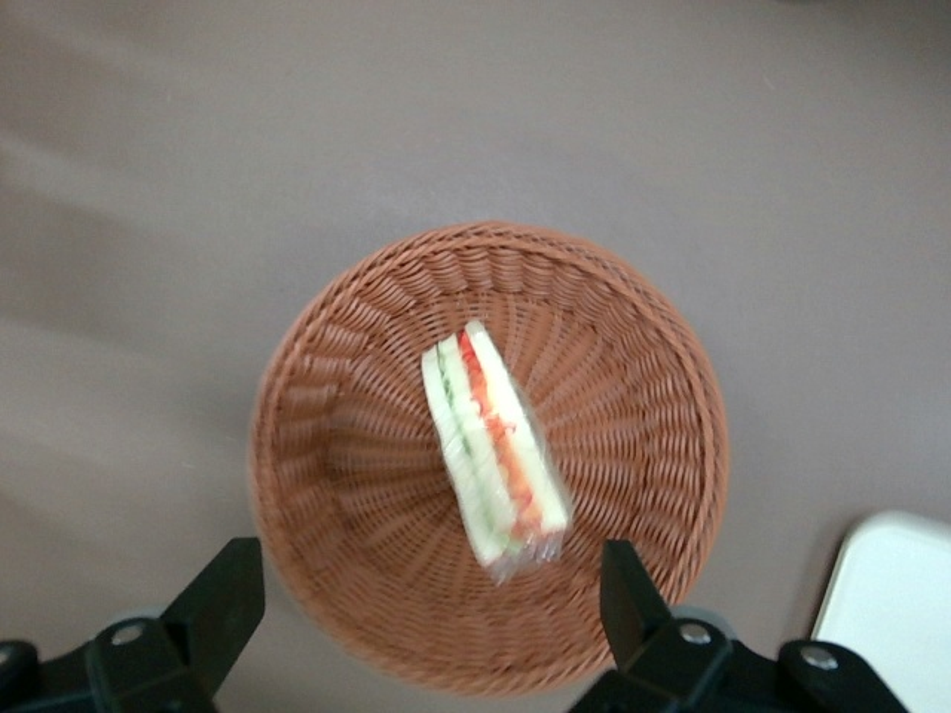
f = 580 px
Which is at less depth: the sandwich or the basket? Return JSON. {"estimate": "sandwich"}
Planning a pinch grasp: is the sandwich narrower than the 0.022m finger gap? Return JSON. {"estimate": false}
